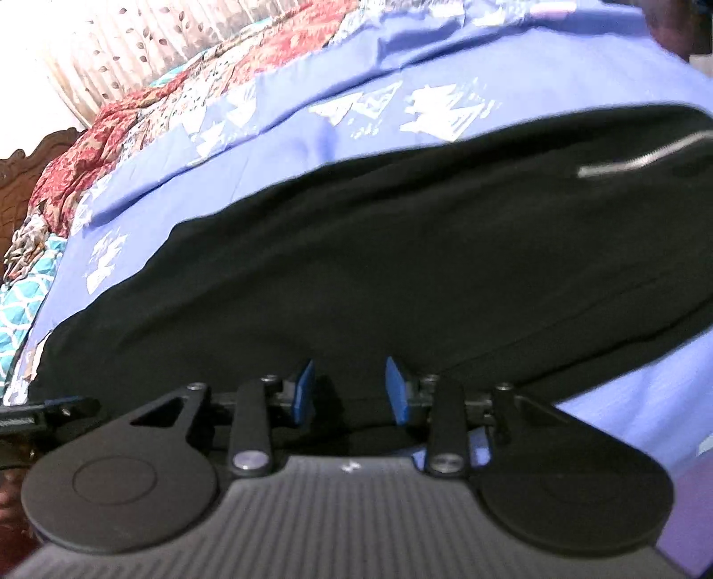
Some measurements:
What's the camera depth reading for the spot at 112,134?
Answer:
It's about 32.1 in away.
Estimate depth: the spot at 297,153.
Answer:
Roughly 12.2 in from the viewpoint.
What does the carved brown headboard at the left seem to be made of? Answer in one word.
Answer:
Wood
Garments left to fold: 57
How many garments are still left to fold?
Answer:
There are 57 garments left to fold.
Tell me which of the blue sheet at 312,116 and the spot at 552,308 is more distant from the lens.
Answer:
The blue sheet at 312,116 is farther.
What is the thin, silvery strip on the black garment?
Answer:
A zipper
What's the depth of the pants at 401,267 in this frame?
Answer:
6.0 in from the camera.
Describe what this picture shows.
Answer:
A gripper with blue-tipped fingers is in front of a black garment laid out on a bed with a blue patterned sheet.
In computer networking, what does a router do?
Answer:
Forwards data between networks
